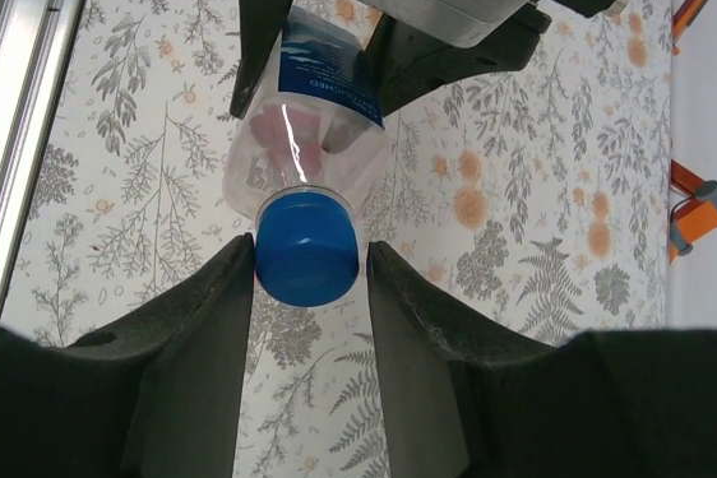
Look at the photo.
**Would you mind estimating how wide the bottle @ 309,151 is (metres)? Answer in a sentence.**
To grasp the bottle @ 309,151, the gripper must open about 0.053 metres.

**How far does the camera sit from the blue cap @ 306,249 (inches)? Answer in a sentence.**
In camera coordinates, the blue cap @ 306,249 has a depth of 5.5 inches.

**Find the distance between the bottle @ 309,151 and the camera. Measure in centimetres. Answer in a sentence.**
The bottle @ 309,151 appears at a camera distance of 16.4 centimetres.

